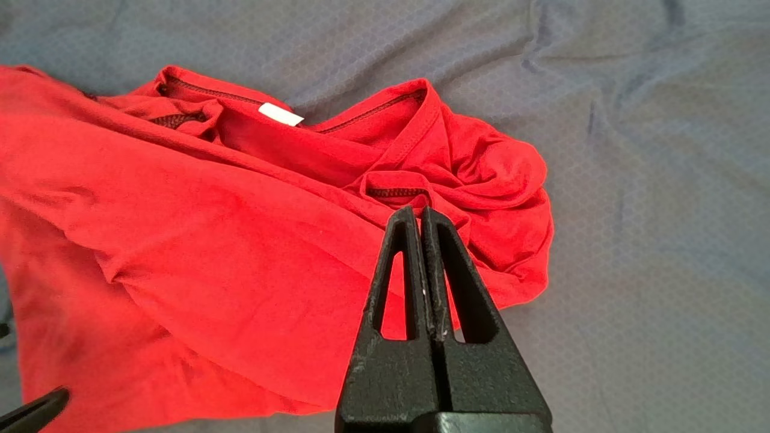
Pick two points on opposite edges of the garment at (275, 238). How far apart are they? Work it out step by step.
Real span ~ 22.3 cm
Endpoints: (275, 99), (277, 411)
Apparent span = sqrt((277 - 275)**2 + (411 - 99)**2) = 312 px
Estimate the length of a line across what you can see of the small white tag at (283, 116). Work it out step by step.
Real span ~ 3.0 cm
Endpoints: (260, 106), (298, 123)
Apparent span = sqrt((298 - 260)**2 + (123 - 106)**2) = 42 px
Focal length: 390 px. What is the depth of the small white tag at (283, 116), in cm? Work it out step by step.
Depth = focal length * real span / apparent span = 390 * 3.0 / 42 = 27.9 cm
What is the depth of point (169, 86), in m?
0.29
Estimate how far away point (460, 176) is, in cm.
28.9
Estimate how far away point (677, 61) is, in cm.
30.8
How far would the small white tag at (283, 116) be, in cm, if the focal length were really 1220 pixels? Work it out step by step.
Depth = focal length * real span / apparent span = 1220 * 3.0 / 42 = 87.1 cm
